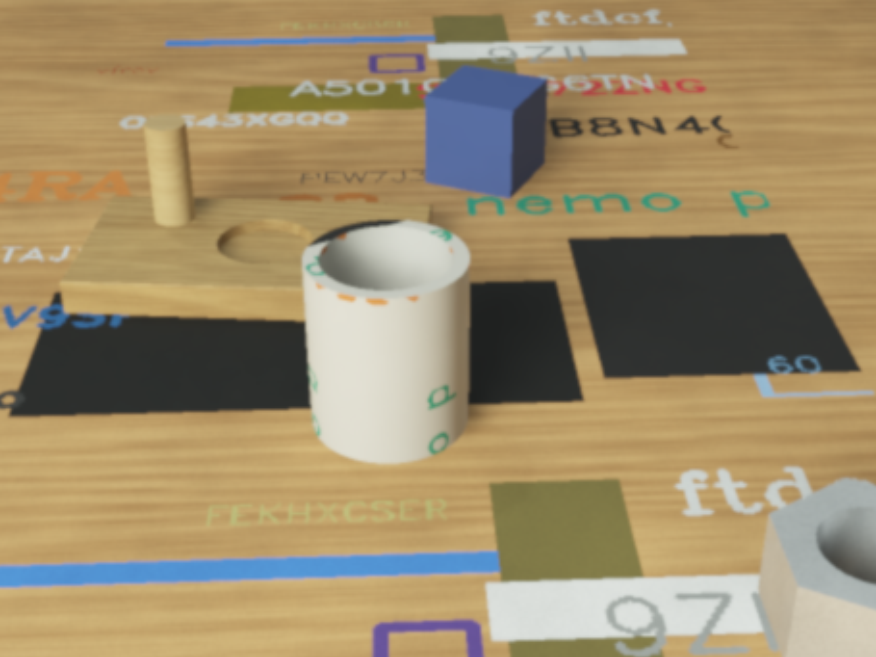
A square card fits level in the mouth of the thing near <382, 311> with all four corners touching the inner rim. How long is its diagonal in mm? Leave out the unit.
32
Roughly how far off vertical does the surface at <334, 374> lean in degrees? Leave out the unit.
0
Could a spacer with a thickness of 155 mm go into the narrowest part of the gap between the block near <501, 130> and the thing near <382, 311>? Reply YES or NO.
NO
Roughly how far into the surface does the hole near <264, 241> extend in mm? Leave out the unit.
4
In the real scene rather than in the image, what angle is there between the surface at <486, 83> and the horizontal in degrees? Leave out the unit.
0
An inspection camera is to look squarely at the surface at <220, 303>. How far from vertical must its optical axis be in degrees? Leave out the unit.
90
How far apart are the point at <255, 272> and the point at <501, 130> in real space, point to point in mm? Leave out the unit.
100
